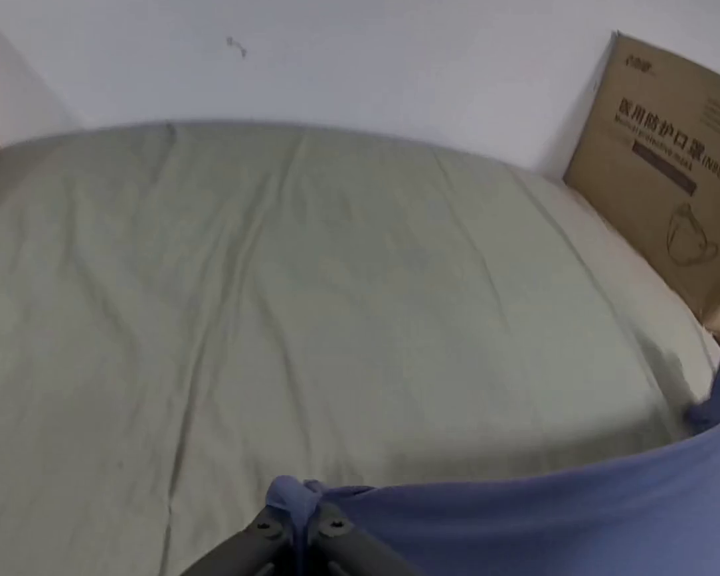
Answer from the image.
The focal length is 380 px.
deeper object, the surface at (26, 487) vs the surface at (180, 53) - The surface at (180, 53)
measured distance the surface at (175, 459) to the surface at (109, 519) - 57 millimeters
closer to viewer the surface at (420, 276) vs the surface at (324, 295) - The surface at (324, 295)
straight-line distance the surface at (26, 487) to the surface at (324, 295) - 284 millimeters
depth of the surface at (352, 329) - 317 millimeters
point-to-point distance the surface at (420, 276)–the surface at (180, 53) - 676 millimeters
